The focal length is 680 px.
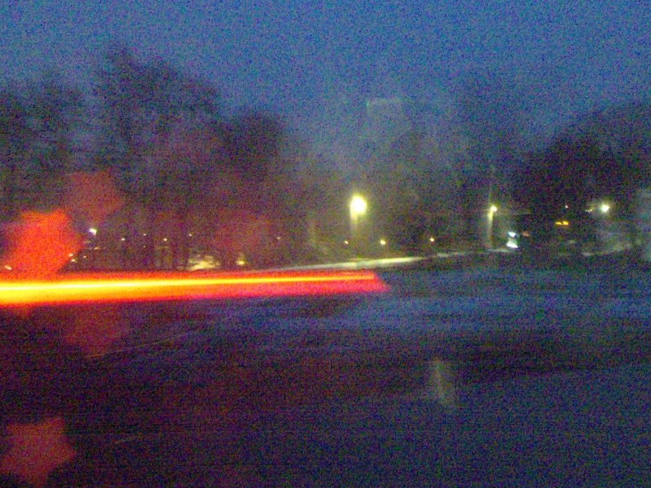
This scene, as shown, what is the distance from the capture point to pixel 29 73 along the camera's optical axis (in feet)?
178

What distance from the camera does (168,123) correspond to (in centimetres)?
6116

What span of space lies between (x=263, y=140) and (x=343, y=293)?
221 feet

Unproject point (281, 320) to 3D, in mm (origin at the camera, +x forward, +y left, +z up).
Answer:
(3714, 236, -400)

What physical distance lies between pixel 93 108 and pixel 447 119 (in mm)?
31344

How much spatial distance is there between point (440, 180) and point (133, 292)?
38696 millimetres

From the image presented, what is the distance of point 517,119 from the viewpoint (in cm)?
4289

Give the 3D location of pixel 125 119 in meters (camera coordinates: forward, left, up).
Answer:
(54.89, 16.05, 9.59)

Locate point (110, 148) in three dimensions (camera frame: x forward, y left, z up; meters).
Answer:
(58.82, 18.46, 7.88)

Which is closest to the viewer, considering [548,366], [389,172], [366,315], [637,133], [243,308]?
[366,315]

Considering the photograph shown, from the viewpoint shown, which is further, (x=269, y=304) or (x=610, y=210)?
(x=610, y=210)

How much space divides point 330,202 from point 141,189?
2471cm

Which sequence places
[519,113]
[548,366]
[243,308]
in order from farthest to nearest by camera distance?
[519,113], [548,366], [243,308]

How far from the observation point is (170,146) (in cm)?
6150

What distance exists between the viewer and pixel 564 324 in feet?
27.9

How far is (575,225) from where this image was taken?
46.0 meters

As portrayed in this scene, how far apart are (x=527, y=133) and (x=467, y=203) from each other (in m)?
6.06

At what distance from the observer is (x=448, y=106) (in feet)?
139

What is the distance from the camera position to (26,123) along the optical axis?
174 feet

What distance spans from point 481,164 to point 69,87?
1282 inches

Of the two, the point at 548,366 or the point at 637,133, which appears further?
the point at 637,133

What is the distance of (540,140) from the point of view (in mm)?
45209

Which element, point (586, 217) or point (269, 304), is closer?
point (269, 304)
